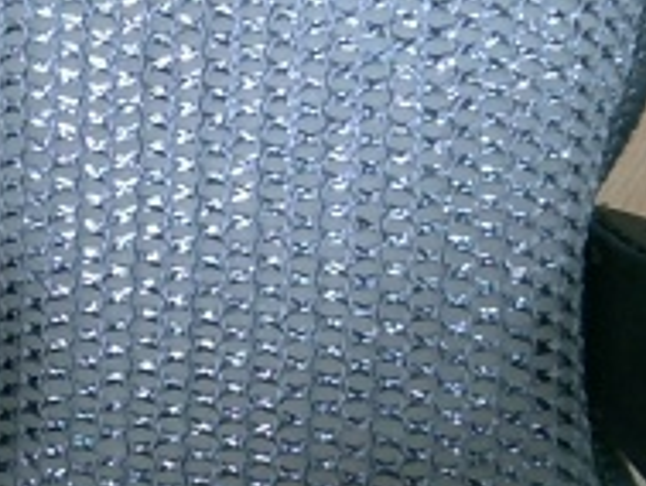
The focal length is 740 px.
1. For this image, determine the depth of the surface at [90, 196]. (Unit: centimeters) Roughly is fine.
8cm
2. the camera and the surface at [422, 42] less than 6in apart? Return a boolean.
true
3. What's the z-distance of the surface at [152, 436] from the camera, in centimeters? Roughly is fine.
8cm
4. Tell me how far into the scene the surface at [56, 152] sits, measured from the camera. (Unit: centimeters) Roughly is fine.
8cm
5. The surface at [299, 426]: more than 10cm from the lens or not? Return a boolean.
false
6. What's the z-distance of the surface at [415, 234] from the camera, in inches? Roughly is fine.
3in
